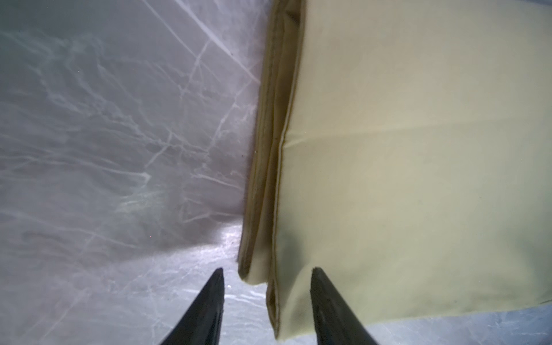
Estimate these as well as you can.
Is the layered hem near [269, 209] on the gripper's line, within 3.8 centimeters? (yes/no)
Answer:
yes
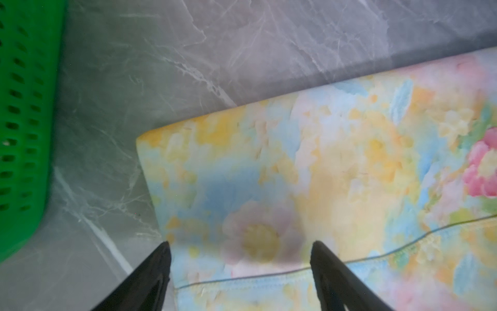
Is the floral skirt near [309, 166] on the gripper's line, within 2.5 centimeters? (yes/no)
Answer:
no
